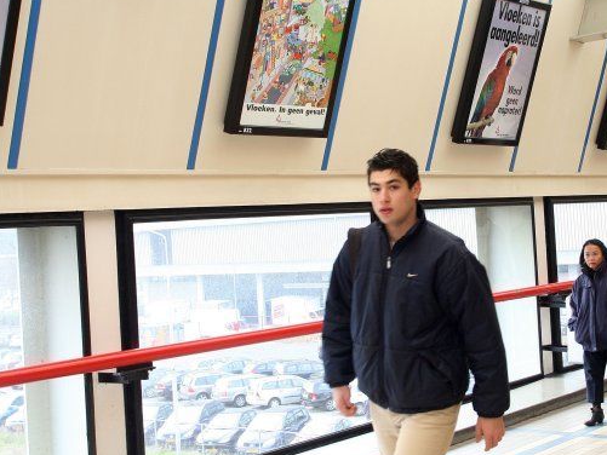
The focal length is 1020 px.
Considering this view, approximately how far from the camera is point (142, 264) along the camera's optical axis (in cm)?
663

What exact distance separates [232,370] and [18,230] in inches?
72.6

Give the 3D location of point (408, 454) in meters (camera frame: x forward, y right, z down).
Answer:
(3.62, 0.38, 0.81)

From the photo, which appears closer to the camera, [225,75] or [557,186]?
[225,75]

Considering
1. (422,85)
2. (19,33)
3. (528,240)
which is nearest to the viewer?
(19,33)

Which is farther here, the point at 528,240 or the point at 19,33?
the point at 528,240

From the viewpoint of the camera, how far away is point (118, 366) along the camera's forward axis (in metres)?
5.73

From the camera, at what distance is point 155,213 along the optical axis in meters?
6.61

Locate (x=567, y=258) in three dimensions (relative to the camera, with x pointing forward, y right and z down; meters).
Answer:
(10.45, 2.75, 0.32)

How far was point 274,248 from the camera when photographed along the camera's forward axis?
7565mm

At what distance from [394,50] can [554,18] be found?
2.27m

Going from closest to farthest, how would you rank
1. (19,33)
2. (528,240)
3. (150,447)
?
(19,33)
(150,447)
(528,240)

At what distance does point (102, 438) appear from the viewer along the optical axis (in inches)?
246

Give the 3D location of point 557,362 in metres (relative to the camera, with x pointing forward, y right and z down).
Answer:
(9.98, 2.53, 1.35)

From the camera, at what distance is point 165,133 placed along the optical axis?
21.1 feet

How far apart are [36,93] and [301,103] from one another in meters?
1.99

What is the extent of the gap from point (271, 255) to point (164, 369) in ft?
4.18

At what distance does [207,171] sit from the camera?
674 centimetres

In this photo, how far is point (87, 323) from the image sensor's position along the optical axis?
245 inches

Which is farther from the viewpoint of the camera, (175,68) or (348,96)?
(348,96)

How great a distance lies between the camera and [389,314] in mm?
3754

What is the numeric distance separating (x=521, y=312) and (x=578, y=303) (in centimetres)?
213

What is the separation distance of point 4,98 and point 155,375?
211 cm
